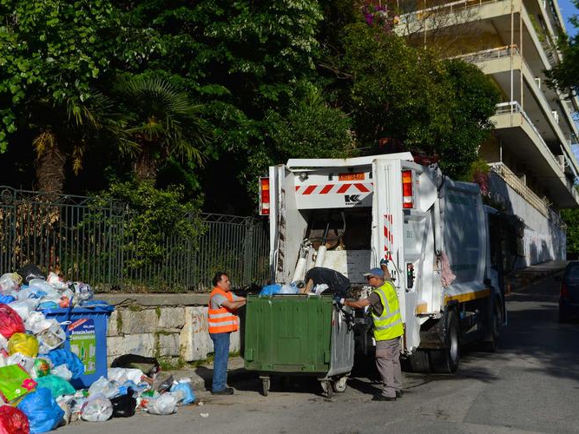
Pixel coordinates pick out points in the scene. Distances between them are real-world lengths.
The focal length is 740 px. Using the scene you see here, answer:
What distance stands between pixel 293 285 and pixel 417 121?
11.3 m

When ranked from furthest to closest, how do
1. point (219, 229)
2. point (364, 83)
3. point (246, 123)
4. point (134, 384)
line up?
1. point (364, 83)
2. point (246, 123)
3. point (219, 229)
4. point (134, 384)

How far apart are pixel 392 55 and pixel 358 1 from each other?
7.57 ft

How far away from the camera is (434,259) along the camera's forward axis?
1005cm

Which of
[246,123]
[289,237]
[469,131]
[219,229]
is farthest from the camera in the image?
[469,131]

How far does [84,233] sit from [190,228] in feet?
6.17

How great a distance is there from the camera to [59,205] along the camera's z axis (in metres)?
9.23

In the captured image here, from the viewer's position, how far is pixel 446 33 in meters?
28.1

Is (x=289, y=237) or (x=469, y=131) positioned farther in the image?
(x=469, y=131)

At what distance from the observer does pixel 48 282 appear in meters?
8.06

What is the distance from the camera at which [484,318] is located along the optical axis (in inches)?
490

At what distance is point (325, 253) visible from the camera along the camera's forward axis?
33.0 ft

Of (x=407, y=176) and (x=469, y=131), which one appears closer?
(x=407, y=176)

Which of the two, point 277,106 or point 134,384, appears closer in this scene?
point 134,384

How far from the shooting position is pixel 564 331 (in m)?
15.8

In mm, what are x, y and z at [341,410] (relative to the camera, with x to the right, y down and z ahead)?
(529, 1971, 7536)

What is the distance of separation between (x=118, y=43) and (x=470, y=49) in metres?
25.4

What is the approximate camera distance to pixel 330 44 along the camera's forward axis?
20.2 meters

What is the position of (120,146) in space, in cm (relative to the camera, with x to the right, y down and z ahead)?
(-258, -108, 1126)

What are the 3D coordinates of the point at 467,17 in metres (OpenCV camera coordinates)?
(7.10, -7.95, 29.64)

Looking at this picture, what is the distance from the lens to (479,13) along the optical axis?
111 ft

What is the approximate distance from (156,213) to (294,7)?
5537mm

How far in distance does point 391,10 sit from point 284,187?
13.8 m
